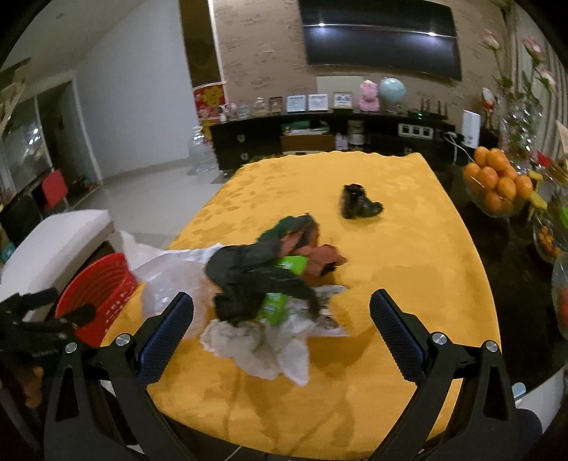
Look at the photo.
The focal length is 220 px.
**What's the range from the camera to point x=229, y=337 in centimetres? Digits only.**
18.4

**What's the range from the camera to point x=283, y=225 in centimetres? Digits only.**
30.6

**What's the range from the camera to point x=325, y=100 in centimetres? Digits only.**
119.6

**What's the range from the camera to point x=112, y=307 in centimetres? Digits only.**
23.5

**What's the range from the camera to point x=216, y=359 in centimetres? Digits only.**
19.3

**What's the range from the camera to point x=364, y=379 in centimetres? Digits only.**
15.8

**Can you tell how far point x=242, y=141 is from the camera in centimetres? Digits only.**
142.1

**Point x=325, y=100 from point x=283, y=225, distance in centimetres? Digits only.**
125.0

